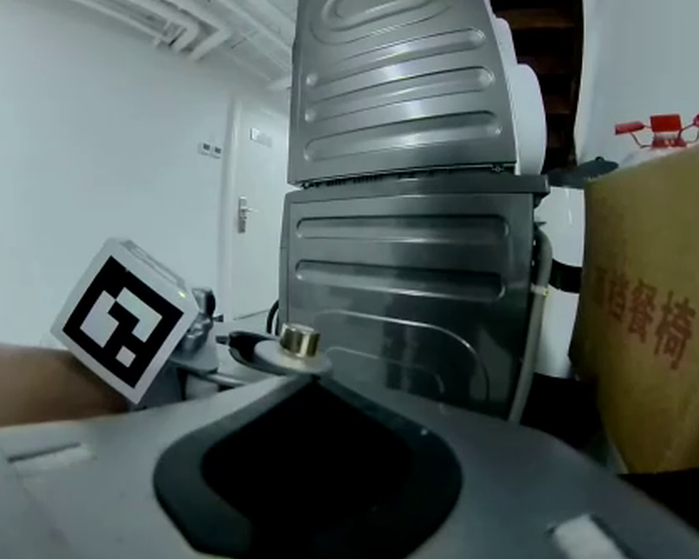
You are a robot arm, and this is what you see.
In terms of distance from the camera, by what margin does the spot at pixel [291, 166] exceed the bottle at [291, 344]? Give it in cm. Number only.
=> 32.7
Along the viewing direction, how far away is the spot at pixel [407, 347]? Give it in cm. Number only.
=> 46.1
I want the one farther from the camera, the spot at pixel [242, 157] or the spot at pixel [92, 341].
=> spot at pixel [242, 157]
i need the depth for the spot at pixel [231, 322]
Give it in cm. Number only.
=> 203.2
Estimate the camera's range to the spot at pixel [484, 349]. Give it in cm. Number only.
=> 40.4
How far into the scene is the spot at pixel [502, 314], counting from the camera? Give it in cm. Number only.
=> 38.6
